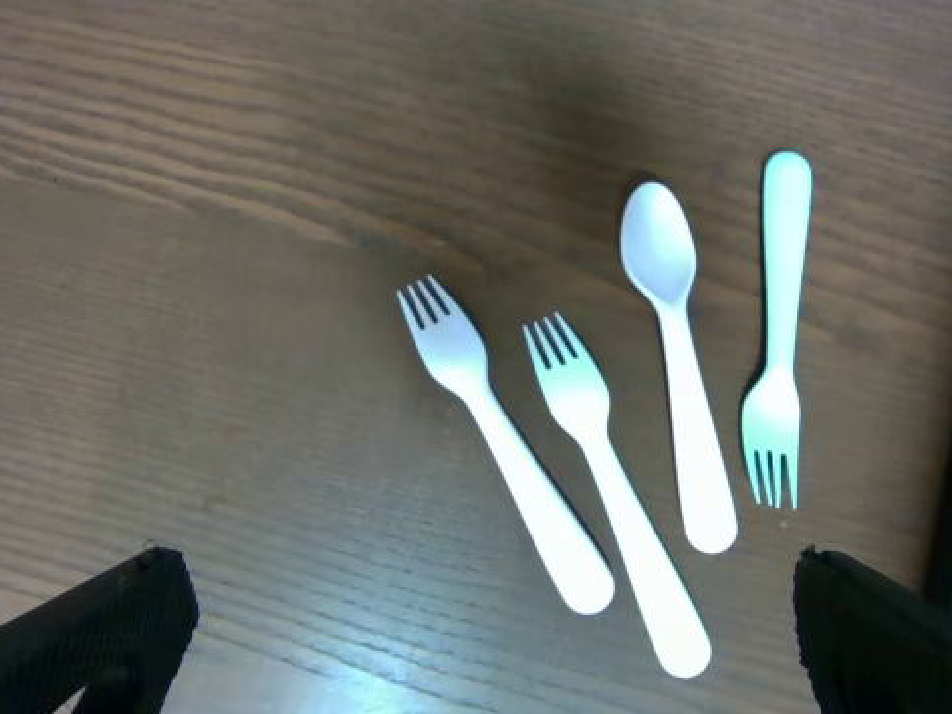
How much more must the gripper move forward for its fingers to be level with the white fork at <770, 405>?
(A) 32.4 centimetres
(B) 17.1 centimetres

(B) 17.1 centimetres

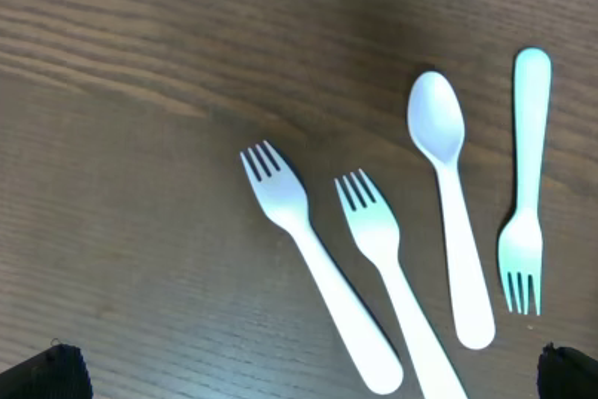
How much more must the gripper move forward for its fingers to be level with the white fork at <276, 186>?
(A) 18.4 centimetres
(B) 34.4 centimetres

(A) 18.4 centimetres

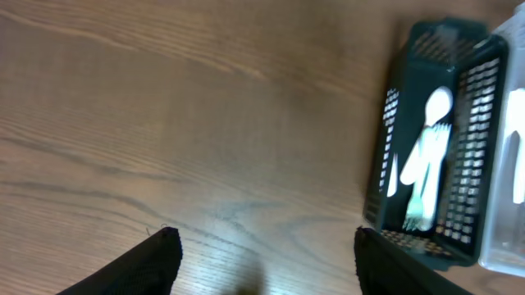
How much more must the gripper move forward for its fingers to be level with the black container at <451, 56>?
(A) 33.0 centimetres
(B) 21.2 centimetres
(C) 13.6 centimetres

(A) 33.0 centimetres

